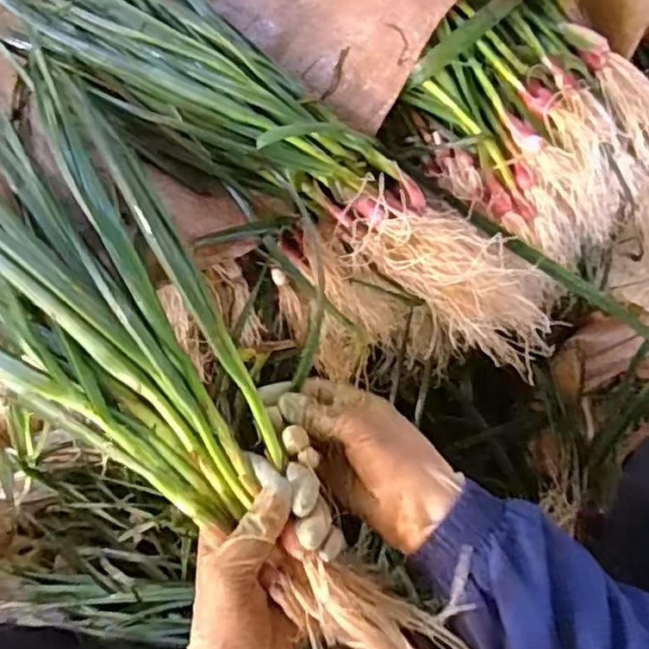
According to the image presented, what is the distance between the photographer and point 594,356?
2.305 ft

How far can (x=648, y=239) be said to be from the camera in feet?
1.93

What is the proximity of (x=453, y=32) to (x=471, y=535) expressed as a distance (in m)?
0.39

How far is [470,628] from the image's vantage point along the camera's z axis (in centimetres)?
39.4

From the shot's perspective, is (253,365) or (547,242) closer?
(547,242)

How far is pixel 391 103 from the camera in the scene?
1.799 feet

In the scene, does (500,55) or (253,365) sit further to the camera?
(253,365)

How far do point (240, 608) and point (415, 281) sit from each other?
257 mm

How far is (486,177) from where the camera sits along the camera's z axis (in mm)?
521

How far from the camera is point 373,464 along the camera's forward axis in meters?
0.41

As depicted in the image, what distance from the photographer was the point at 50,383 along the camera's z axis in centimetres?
44.1

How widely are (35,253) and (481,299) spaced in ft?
1.11

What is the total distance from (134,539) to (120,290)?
33.0 centimetres

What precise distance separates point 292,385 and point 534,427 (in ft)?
1.07

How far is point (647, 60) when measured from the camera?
24.96 inches

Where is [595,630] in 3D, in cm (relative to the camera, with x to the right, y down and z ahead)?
(14.3, 16.1, 37.3)

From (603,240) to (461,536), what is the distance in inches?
12.25

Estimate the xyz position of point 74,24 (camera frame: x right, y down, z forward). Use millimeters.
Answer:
(-249, -299, 610)

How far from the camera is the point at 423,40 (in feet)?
1.75

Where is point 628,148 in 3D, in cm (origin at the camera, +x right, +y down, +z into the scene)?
(24.9, -14.6, 54.2)

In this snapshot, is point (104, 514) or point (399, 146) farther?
point (104, 514)

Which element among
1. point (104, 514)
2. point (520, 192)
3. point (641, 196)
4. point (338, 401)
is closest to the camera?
point (338, 401)

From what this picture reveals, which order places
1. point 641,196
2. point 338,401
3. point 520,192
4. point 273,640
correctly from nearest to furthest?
point 273,640, point 338,401, point 520,192, point 641,196
